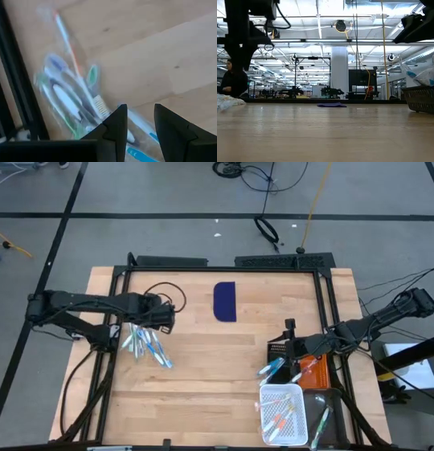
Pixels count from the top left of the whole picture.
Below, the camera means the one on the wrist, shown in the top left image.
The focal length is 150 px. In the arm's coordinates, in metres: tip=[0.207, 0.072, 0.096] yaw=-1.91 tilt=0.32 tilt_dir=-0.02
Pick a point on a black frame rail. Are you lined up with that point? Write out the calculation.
Black frame rail: at (17, 78)
Going straight down, the gripper lands at: (140, 92)
Offset right in the image ≈ -0.194 m
Offset up in the image ≈ 0.022 m
Image right, in the arm's axes = (cos(yaw), sin(yaw)) = (cos(-1.91), sin(-1.91)) = (-0.333, -0.943)
Image up, in the arm's axes = (-sin(yaw), cos(yaw)) = (0.943, -0.333)
Move = offset right × image right + offset up × image up = -0.194 × (-0.333, -0.943) + 0.022 × (0.943, -0.333) = (0.085, 0.176) m
New position = tip + move = (0.207, 0.072) + (0.085, 0.176) = (0.292, 0.248) m
Distance to move = √(0.085² + 0.176²) = 0.195 m
Lined up (within 0.02 m)? 0.195 ≥ 0.02, so no
